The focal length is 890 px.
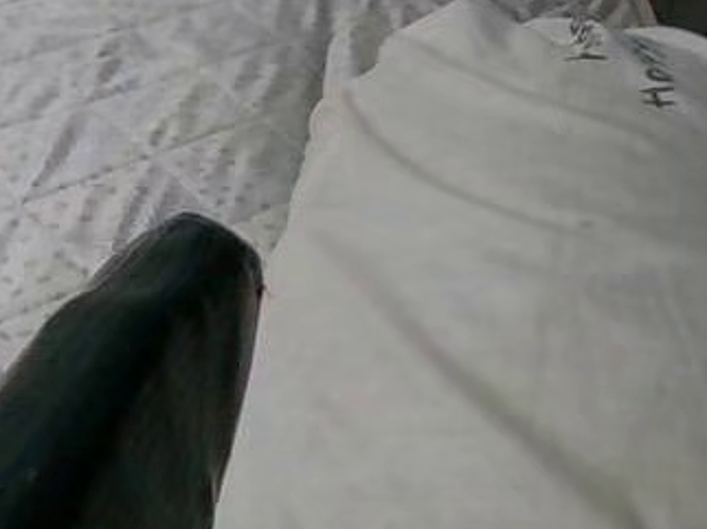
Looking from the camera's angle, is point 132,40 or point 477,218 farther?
point 132,40

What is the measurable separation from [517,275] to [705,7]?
49.1 centimetres

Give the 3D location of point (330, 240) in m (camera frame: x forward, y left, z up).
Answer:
(0.432, 0.009, 0.012)

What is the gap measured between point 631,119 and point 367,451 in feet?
0.763

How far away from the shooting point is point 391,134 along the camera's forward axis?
18.82 inches

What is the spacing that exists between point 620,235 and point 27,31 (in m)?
0.634

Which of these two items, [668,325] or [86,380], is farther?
[668,325]

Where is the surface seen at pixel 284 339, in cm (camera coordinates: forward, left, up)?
(40.2, 2.9, -3.3)

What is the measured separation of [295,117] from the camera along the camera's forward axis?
73.8cm

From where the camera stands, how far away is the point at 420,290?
372 mm

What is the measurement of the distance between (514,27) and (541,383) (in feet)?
1.057

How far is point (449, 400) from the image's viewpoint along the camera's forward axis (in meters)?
0.328

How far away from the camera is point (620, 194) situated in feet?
1.305

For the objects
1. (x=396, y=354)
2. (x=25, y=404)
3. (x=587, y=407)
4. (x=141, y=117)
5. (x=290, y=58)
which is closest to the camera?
(x=25, y=404)

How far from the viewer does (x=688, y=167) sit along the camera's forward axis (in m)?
0.416

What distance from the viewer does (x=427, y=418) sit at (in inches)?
12.83

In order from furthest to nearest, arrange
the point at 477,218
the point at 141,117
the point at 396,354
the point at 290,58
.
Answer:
the point at 290,58
the point at 141,117
the point at 477,218
the point at 396,354

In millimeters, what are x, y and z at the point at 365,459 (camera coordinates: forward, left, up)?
(325, -6, -70)

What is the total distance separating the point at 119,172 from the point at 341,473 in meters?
0.420

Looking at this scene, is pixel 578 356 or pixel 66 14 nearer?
pixel 578 356

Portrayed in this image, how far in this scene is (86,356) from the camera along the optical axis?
0.073m

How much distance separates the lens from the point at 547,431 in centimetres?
30.8

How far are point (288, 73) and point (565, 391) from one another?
0.531 m
